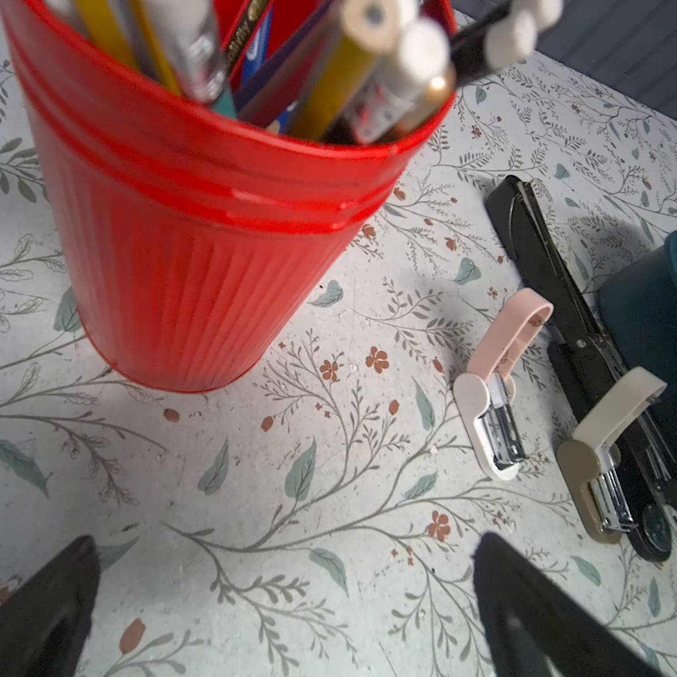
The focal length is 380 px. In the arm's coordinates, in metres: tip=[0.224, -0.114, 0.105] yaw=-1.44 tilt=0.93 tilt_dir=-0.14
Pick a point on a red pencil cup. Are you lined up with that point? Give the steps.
Red pencil cup: pixel (207, 215)
Where the gripper would land if lowered straight down: (212, 541)
Gap right in the image ~ -0.030 m
Gap up in the image ~ 0.058 m
Image right, in the arm's axes = (cos(yaw), sin(yaw)) = (cos(-1.44), sin(-1.44)) = (0.130, -0.991)
Image up, in the arm's axes = (-sin(yaw), cos(yaw)) = (0.991, 0.130)
Move = gap right * image right + gap up * image up = -0.030 * (0.130, -0.991) + 0.058 * (0.991, 0.130) = (0.054, 0.037) m
Goal = tip + move = (0.224, -0.114) + (0.054, 0.037) = (0.278, -0.077) m
Length of the move = sqrt(0.054**2 + 0.037**2) = 0.065 m
Lined up (within 0.02 m)? 0.065 >= 0.02, so no
